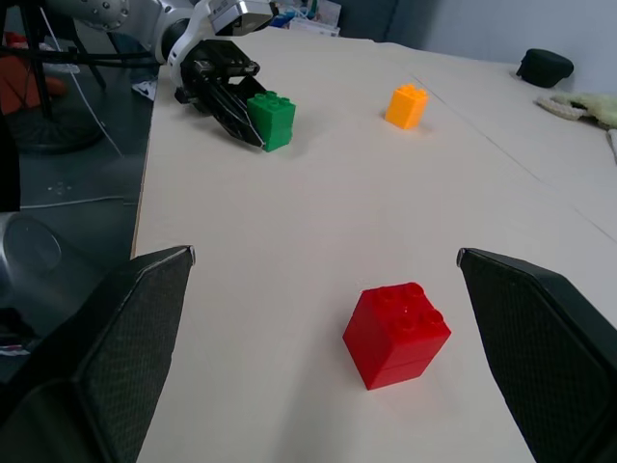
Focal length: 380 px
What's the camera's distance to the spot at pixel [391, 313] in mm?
167 mm.
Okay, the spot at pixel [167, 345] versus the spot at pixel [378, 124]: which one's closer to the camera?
The spot at pixel [167, 345].
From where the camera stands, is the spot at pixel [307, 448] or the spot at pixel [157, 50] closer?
The spot at pixel [307, 448].
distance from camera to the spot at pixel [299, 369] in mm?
181 mm.
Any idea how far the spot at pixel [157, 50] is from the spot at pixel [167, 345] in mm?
364 mm.
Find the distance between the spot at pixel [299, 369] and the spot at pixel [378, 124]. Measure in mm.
325 mm.
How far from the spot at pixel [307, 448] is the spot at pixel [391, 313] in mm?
65 mm.
